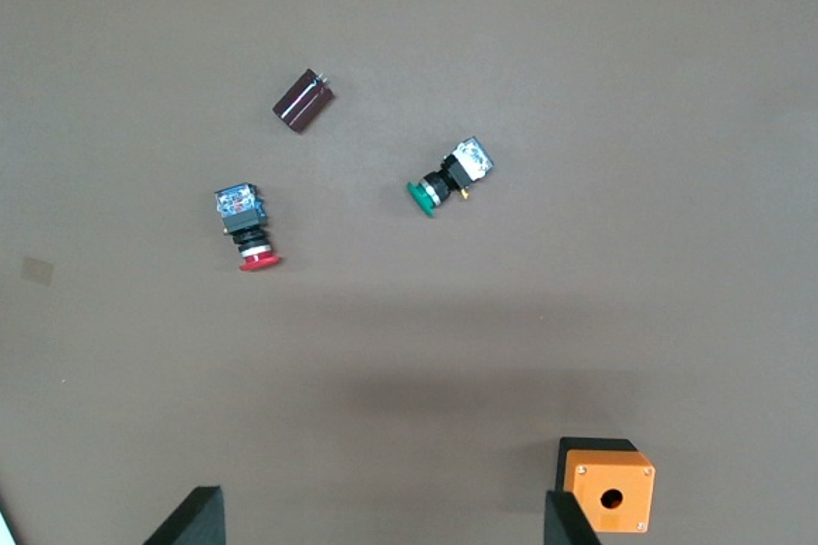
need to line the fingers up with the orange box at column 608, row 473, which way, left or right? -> Right
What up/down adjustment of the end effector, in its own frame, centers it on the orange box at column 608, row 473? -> 5.8 in down
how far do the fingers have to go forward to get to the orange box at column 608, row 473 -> ~13.7 in
